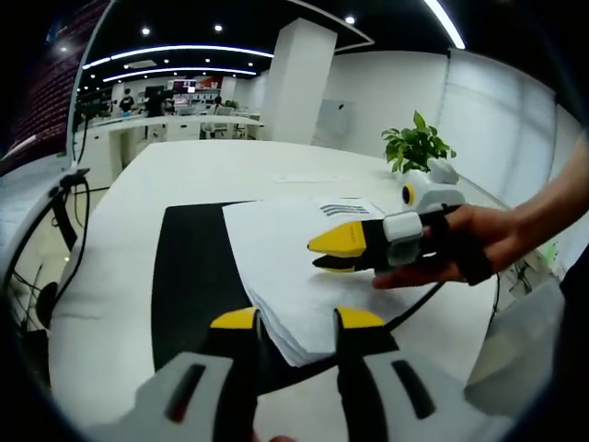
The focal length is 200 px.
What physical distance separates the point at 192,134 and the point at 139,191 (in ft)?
6.284

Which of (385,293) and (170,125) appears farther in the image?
(170,125)

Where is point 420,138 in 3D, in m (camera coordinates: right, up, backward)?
(0.600, 0.402, -0.743)

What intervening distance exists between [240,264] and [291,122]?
9.538 ft

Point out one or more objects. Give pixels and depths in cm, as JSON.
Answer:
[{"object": "pages", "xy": [286, 259], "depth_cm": 26.0}]

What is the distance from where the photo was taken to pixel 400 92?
210.1 centimetres

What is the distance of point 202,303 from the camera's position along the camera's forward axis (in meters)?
0.176

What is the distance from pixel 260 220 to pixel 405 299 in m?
0.261

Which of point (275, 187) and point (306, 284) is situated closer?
point (306, 284)

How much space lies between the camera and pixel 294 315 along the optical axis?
187 mm

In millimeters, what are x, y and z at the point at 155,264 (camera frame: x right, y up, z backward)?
(-182, -56, -197)

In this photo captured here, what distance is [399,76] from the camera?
6.649 feet

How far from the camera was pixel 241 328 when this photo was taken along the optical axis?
8.5 centimetres

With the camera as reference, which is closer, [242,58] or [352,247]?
[352,247]

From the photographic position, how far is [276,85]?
238.1 centimetres

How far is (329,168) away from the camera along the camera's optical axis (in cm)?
74.5

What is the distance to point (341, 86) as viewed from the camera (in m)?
3.006

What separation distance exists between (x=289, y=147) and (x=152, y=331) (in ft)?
3.232
